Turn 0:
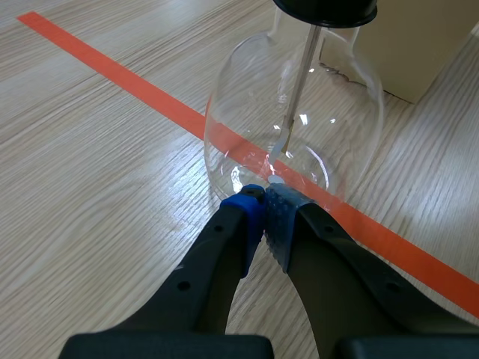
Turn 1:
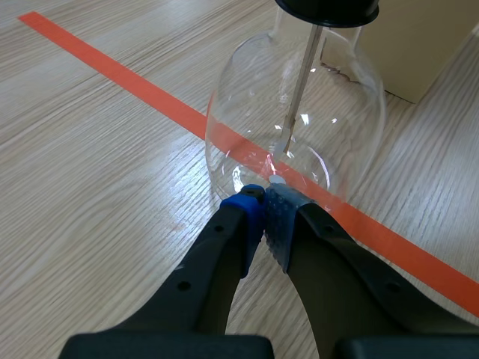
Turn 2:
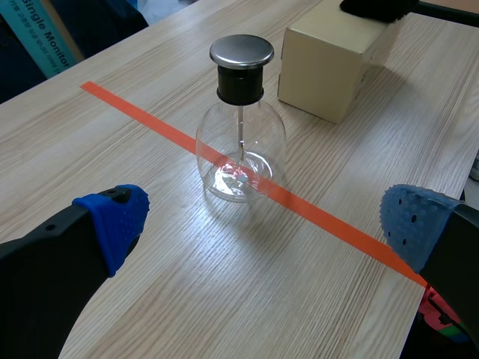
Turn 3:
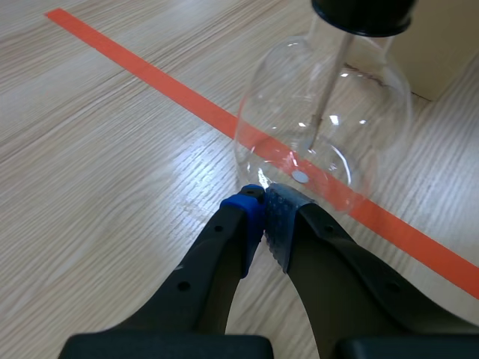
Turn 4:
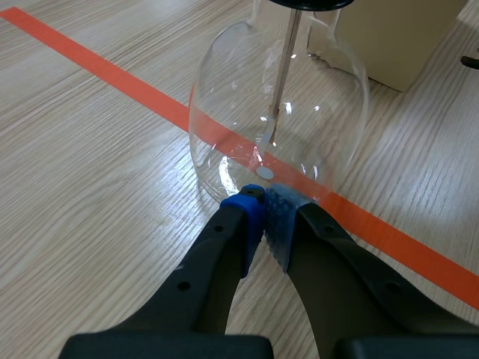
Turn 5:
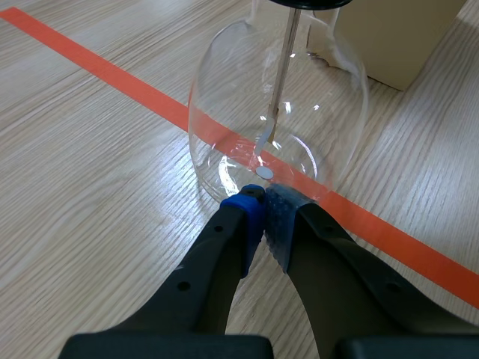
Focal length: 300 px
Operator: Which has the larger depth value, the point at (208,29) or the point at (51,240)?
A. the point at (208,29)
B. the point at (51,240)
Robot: A.
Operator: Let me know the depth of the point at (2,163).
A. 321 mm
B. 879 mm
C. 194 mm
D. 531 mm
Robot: C.
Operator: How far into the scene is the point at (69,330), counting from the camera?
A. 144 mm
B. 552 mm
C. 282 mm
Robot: A.
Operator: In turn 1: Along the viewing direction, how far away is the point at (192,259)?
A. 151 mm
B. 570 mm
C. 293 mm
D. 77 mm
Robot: D.
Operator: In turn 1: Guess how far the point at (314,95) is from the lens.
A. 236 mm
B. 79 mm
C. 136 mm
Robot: C.
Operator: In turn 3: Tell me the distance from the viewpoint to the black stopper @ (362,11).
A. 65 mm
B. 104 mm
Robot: B.
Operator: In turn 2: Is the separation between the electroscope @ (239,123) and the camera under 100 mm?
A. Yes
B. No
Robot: B.
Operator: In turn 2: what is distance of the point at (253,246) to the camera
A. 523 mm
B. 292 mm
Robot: B.
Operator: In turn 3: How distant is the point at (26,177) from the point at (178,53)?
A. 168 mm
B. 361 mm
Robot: A.
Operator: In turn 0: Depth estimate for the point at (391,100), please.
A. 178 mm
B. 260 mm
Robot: B.
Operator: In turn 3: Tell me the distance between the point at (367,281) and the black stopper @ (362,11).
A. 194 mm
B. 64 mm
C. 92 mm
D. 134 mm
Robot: C.
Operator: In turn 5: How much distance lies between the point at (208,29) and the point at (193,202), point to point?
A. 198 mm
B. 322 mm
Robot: A.
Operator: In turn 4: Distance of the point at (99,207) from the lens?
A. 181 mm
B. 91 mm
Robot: A.
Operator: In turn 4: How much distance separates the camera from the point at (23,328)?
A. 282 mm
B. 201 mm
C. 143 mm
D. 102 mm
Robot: C.
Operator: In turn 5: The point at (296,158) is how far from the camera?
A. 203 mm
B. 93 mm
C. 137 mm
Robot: A.
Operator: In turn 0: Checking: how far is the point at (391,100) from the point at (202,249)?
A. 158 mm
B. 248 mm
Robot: B.
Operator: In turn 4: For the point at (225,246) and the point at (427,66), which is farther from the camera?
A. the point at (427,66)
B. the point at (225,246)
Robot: A.
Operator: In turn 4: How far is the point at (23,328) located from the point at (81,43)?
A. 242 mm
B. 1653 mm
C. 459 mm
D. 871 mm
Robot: A.
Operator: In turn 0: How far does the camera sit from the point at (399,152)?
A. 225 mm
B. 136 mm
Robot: A.
